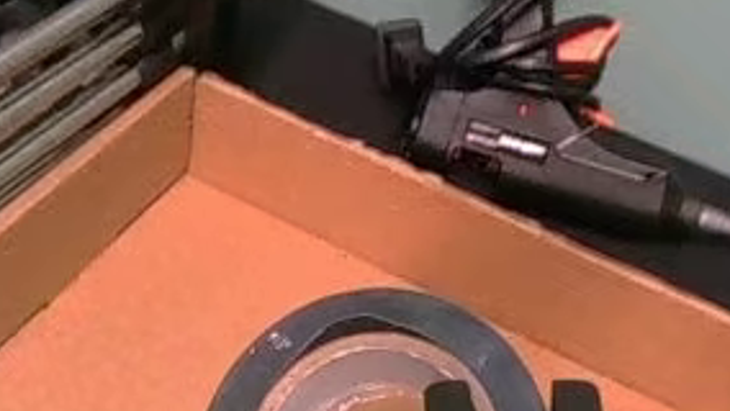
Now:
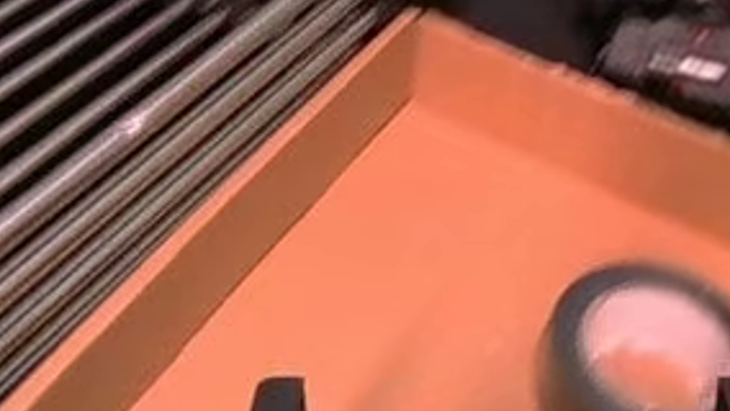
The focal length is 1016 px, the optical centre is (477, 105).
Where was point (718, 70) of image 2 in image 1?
[541, 146]
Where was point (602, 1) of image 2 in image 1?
[416, 65]
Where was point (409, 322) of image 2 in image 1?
out of view
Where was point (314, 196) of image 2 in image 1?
[54, 289]
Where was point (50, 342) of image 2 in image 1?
out of view
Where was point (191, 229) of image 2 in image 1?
out of view
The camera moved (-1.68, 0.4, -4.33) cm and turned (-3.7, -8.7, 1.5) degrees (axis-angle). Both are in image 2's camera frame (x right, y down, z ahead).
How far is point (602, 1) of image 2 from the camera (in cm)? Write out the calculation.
Match in image 1: (416, 65)
Lens distortion: small
With the camera's turn undone = (416, 65) rotated by (3.7, 8.7, -1.5) degrees = (569, -2)
Parallax in x = 569 - 602 = -33 px
Pixels from centre = 569 - 477 = 92 px
Depth = (focal length * move right - pixels from centre * move ahead) / parallax = (1016 * (-1.68) - 92 * (-4.33)) / (-33) = (-1706.88 - (-398.36)) / (-33) = -1308.52 / (-33) = 39.7 cm
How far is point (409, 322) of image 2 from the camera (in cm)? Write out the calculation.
Match in image 1: out of view, so can't triangulate
Estimated depth ~ 30.3 cm
